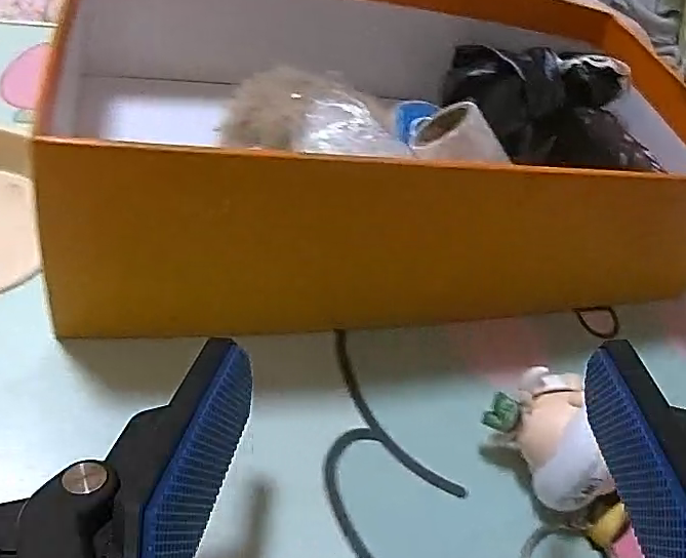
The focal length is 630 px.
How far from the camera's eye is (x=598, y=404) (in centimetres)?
10.9

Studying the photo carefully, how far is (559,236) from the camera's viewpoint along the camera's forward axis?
172 millimetres

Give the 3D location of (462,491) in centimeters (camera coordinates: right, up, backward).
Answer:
(3.0, -5.7, -15.9)

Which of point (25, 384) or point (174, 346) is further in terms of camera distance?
point (174, 346)

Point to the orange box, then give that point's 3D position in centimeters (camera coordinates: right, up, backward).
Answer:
(376, 241), at (0.8, 0.9, -15.4)

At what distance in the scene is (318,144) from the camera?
0.589ft

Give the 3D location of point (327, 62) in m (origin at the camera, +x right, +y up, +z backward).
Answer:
(-0.007, 0.088, -0.247)

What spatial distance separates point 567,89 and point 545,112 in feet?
0.054

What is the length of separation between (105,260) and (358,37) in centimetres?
15.2

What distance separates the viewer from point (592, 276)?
0.198m

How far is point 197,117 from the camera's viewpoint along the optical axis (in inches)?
9.03

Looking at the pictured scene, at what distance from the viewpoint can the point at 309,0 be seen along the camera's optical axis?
0.734ft

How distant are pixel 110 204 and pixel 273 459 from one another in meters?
0.073

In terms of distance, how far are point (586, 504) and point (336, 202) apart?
0.337 ft

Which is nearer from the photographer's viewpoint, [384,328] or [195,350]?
[195,350]

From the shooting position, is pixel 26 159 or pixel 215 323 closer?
pixel 215 323

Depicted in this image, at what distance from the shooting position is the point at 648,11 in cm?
102.7

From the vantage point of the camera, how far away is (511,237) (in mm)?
167
